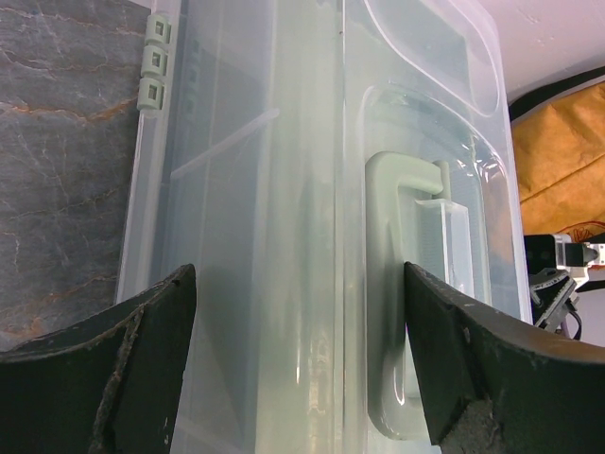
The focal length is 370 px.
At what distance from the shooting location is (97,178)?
271 millimetres

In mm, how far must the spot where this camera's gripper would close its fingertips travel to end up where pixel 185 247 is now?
54

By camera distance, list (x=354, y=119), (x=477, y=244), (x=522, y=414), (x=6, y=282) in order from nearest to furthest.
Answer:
(x=522, y=414), (x=354, y=119), (x=477, y=244), (x=6, y=282)

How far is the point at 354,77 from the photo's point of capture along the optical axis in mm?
155

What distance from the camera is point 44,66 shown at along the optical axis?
26.0 cm

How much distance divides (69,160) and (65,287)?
8.9 centimetres

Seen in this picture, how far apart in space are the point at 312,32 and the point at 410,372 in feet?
0.44

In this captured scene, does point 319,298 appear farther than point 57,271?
No

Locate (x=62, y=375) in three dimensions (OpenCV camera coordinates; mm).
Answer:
(-44, 26, 65)

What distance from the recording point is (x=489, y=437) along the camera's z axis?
82 millimetres

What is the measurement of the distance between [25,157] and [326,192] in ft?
0.75

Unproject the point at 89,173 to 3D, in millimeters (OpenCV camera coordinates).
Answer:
(-160, -40, 268)

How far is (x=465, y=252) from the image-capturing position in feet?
0.57

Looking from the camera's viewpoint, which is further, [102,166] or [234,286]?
[102,166]

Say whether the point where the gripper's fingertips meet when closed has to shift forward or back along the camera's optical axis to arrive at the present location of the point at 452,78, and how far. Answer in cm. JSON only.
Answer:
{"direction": "forward", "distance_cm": 6.5}

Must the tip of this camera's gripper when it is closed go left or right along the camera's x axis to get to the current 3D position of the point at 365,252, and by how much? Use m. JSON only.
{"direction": "right", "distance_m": 0.023}

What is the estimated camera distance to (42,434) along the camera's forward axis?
0.06 meters

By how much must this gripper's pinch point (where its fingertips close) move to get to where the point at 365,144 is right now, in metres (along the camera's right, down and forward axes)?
(0.025, -0.054, 0.003)

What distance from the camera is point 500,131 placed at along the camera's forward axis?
9.15 inches

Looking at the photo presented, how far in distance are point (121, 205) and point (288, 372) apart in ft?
0.74

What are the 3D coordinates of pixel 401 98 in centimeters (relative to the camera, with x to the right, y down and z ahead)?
(4.5, -6.2, 17.7)

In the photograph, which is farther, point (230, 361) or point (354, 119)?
point (354, 119)

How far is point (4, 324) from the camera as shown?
0.23 metres

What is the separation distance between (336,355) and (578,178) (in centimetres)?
63.0

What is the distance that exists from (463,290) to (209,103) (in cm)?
14.6

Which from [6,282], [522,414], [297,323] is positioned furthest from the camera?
[6,282]

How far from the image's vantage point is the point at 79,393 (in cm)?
7.0
